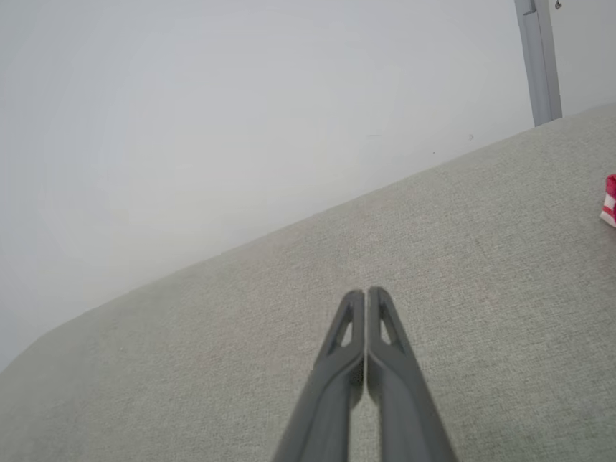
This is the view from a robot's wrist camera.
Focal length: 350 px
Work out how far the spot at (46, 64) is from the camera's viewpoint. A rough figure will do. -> The spot at (46, 64) sits about 57cm away.
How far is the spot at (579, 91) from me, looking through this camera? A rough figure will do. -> Maybe 52cm.
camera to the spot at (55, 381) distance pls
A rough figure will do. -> The depth is 47cm.
